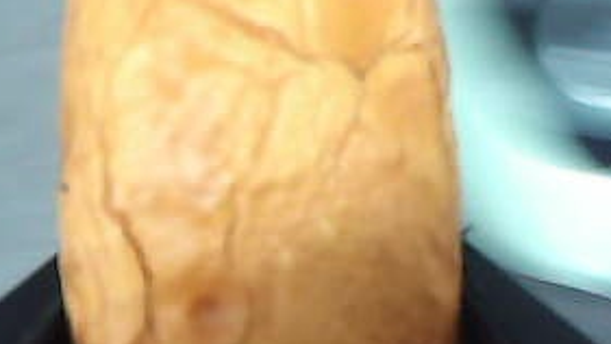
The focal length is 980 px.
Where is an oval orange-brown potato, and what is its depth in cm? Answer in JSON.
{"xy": [259, 227], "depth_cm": 9.3}
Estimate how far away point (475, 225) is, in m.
0.224
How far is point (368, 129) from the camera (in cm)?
10.1
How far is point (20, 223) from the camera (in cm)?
25.0
